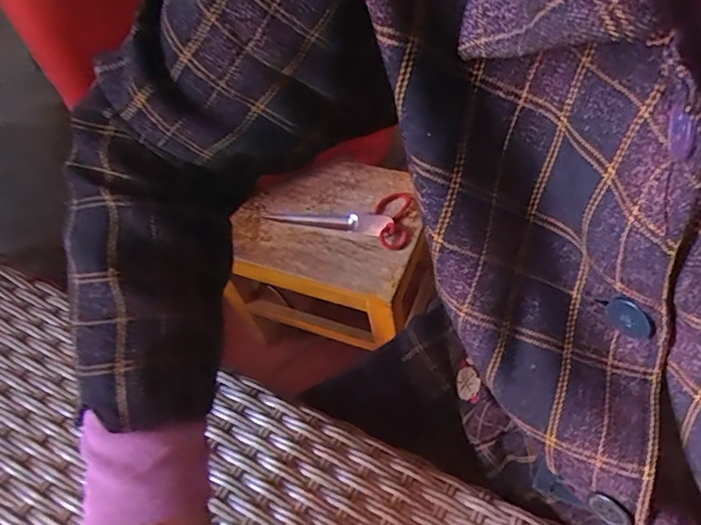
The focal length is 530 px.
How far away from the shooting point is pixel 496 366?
22.0cm

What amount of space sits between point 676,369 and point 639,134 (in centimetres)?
10.6

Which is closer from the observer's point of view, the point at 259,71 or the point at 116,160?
the point at 259,71

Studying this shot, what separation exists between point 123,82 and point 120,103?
0.011 metres

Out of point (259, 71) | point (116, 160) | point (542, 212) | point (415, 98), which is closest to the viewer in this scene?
point (415, 98)

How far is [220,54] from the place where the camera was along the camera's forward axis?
25.6 centimetres

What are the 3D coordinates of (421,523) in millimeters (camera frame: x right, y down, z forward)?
(48, 173, 349)

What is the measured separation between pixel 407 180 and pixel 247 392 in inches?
15.38

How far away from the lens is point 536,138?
20.9 centimetres

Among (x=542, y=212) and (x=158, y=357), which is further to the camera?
(x=158, y=357)

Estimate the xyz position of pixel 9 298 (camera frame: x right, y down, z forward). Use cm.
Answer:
(-30.7, 3.3, 51.1)

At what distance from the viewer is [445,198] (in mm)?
204

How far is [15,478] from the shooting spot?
399 millimetres

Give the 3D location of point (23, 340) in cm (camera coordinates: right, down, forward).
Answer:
(-27.7, 6.6, 47.9)

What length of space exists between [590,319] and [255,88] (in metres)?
0.190

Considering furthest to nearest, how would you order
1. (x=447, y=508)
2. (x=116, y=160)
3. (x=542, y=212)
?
1. (x=447, y=508)
2. (x=116, y=160)
3. (x=542, y=212)

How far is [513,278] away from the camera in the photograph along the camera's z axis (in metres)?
0.219

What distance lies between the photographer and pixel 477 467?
0.412 metres

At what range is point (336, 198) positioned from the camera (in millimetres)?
709

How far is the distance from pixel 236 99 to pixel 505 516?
0.306 m

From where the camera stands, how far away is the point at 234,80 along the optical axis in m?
0.261

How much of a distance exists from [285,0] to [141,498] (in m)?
0.246

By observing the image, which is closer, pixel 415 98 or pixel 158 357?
pixel 415 98
